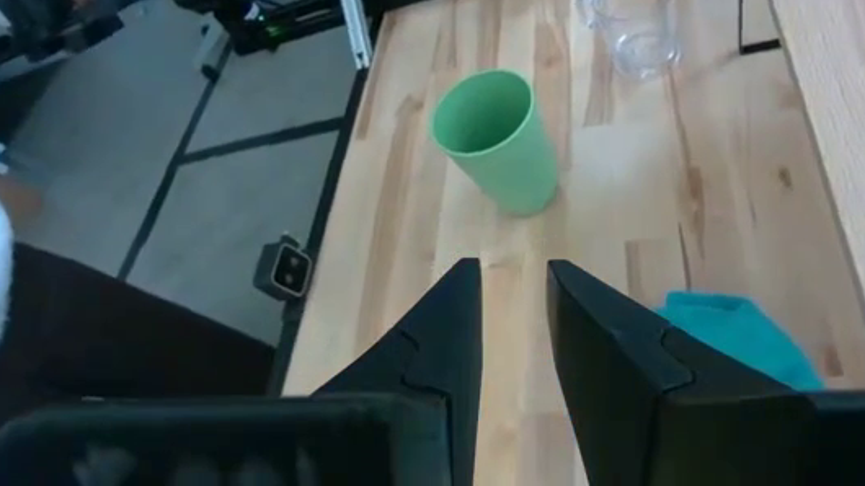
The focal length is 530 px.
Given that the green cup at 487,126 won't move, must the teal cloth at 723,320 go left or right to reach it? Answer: left
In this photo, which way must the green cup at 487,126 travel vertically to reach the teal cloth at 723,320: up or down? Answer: down
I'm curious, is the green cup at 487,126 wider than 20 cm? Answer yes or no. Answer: no
